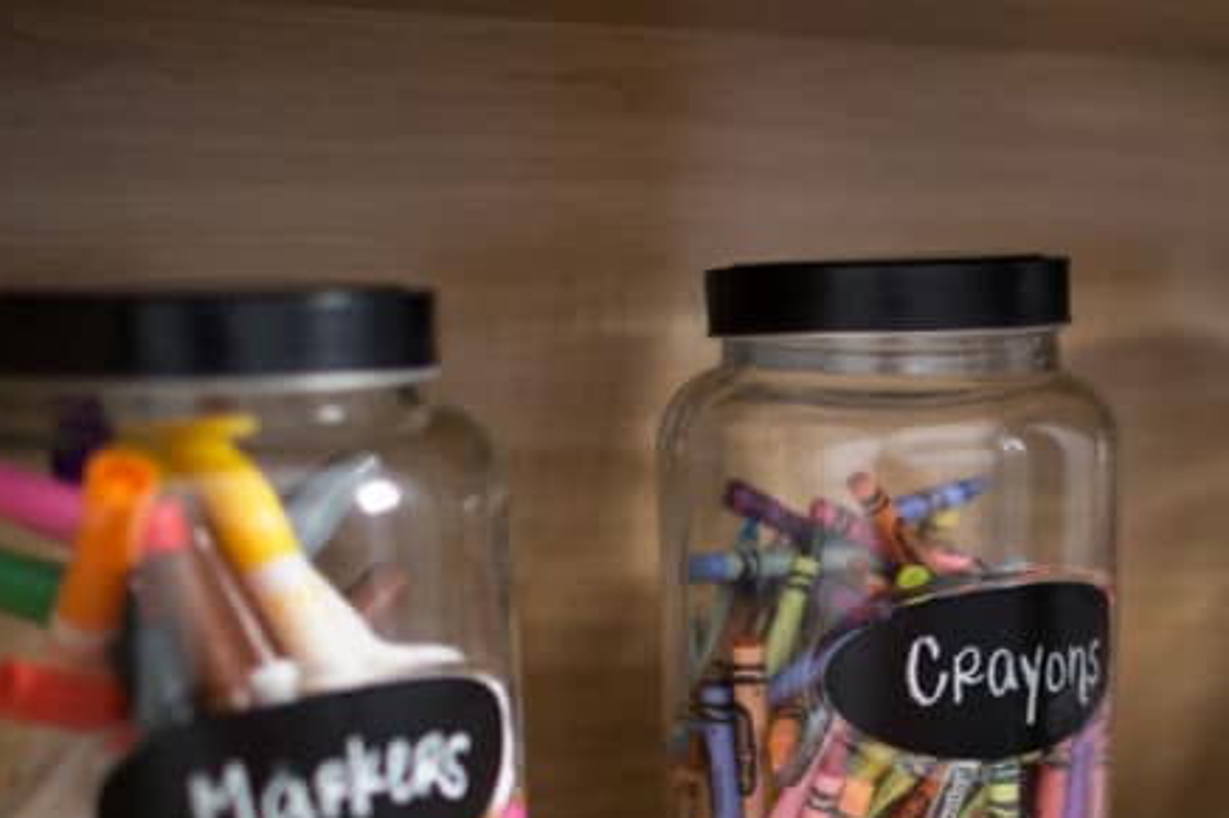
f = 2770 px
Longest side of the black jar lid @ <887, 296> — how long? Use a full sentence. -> The actual length of the black jar lid @ <887, 296> is close to 0.09 meters.
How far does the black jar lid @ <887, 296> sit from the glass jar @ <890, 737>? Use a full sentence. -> The direct distance between the glass jar @ <890, 737> and the black jar lid @ <887, 296> works out to 0.11 meters.
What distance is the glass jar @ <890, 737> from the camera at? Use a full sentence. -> From where the picture was taken, the glass jar @ <890, 737> is about 0.71 meters away.
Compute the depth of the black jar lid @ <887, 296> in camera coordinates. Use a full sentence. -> The camera is separated from the black jar lid @ <887, 296> by 0.68 meters.
